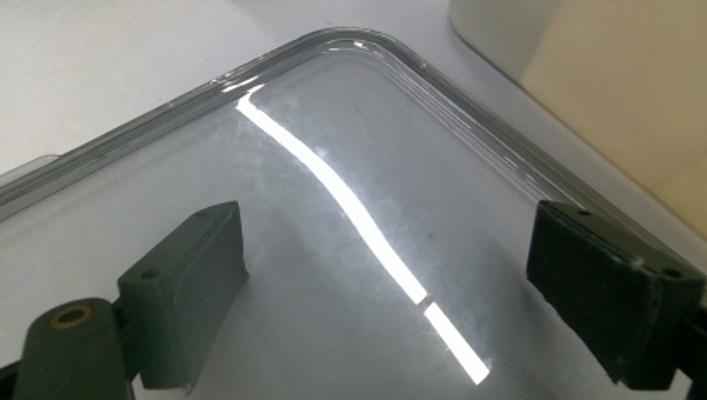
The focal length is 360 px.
Determine whether point <444, 160> is located at a distance greater than 20 cm from the camera.
no
Which is farther from the spot the photo was taken from, point <587, 137> or point <569, 280>?
point <587, 137>
Camera distance of point <285, 137>, in cm?
about 12.7 cm
How far away from the viewer does point <462, 140> sit, in cm?
about 12.9 cm
Point <39, 39> and point <462, 140>: distance, in cm?
about 17.7 cm
Judge whether point <290, 192> lies more than 6 cm away from the camera.
yes
camera to point <39, 39> distance pls
Answer in cm.
about 15.0 cm
